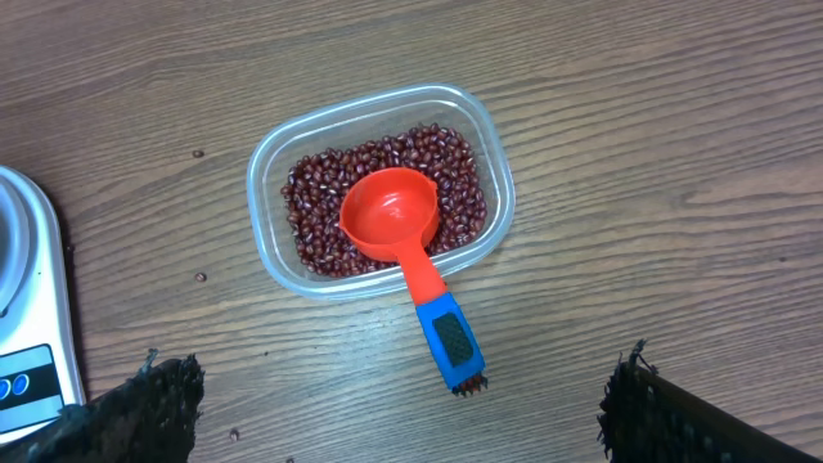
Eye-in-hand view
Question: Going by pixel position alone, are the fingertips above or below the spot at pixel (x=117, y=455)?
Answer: above

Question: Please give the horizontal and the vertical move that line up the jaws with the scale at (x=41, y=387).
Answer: 27.0 cm to the left, 16.1 cm down

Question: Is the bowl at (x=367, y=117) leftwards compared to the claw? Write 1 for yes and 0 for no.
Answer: 1

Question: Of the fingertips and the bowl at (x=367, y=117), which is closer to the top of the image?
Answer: the bowl at (x=367, y=117)

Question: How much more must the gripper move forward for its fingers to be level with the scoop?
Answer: 19.7 cm

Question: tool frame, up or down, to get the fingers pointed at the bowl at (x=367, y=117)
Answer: up

